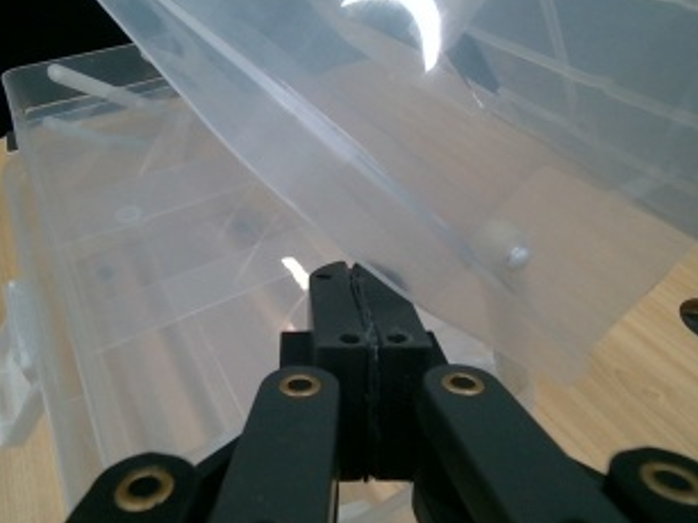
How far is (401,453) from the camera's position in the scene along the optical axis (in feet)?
0.261

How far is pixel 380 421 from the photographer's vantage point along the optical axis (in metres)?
0.079

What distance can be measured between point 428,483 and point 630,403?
1.031ft

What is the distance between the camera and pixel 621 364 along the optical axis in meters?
0.353

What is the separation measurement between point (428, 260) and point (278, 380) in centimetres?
4.4

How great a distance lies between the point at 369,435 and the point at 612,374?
0.323 m

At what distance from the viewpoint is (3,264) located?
0.385 meters

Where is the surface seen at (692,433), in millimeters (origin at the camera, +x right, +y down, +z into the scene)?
(209, 105, 318)

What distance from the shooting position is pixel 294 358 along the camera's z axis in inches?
3.33

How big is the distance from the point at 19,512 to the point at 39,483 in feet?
0.055

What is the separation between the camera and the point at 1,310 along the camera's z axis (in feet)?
1.157

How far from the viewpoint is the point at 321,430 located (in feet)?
0.198

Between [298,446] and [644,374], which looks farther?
[644,374]

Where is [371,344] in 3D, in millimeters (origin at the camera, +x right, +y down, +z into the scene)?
(3, 13, 80)

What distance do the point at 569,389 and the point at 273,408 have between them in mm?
317

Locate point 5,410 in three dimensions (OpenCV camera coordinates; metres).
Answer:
(-0.175, 0.076, 0.236)

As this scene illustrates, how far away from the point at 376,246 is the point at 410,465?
0.043 meters

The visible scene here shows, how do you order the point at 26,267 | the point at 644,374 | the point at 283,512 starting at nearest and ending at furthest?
the point at 283,512
the point at 26,267
the point at 644,374

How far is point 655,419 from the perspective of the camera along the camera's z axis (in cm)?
32.3

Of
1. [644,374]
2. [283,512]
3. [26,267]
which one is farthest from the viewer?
[644,374]

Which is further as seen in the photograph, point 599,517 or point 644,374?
point 644,374

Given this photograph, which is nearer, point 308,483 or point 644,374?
point 308,483

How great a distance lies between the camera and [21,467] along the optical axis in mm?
270
